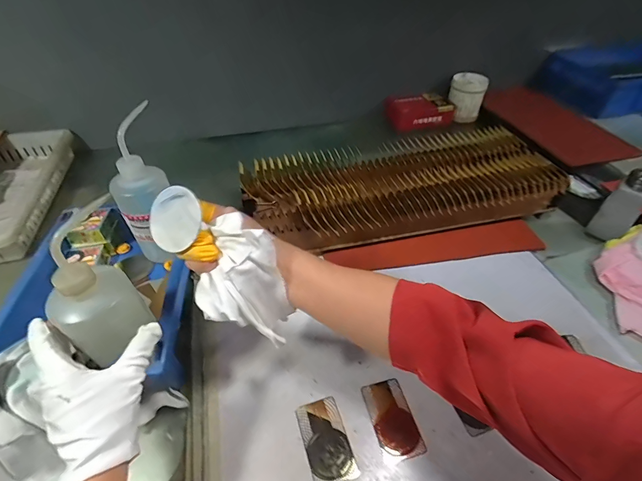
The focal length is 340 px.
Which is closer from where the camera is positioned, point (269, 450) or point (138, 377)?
point (138, 377)

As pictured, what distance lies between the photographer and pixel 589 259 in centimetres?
57.3

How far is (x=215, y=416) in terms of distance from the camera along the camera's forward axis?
1.329 ft

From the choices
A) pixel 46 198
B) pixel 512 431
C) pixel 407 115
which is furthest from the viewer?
pixel 407 115

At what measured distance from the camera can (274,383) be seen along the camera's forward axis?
0.43m

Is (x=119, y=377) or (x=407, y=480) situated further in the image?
(x=407, y=480)

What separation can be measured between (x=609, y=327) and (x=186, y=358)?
23.38 inches

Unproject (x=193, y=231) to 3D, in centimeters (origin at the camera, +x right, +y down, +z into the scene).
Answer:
(-11.8, -0.8, 31.7)

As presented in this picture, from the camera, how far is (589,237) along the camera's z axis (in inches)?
24.16

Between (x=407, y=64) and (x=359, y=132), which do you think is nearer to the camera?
(x=407, y=64)

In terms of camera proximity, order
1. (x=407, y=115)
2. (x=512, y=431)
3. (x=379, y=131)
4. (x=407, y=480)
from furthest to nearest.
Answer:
1. (x=379, y=131)
2. (x=407, y=115)
3. (x=407, y=480)
4. (x=512, y=431)

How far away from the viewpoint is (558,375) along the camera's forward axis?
23.2 cm

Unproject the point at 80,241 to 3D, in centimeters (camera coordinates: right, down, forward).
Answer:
(-37.5, 0.1, 53.1)

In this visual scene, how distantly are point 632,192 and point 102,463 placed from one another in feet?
2.58

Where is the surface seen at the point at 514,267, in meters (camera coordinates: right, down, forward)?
(0.317, 0.045, 0.560)

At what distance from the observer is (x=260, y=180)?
601mm

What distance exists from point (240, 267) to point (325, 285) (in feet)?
0.27

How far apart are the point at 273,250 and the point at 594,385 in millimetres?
264

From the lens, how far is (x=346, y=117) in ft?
3.53

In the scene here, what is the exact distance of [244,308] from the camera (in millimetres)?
331

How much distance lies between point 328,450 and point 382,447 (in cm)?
6.1

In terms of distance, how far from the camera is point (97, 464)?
26.9cm

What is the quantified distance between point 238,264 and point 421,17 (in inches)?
25.98
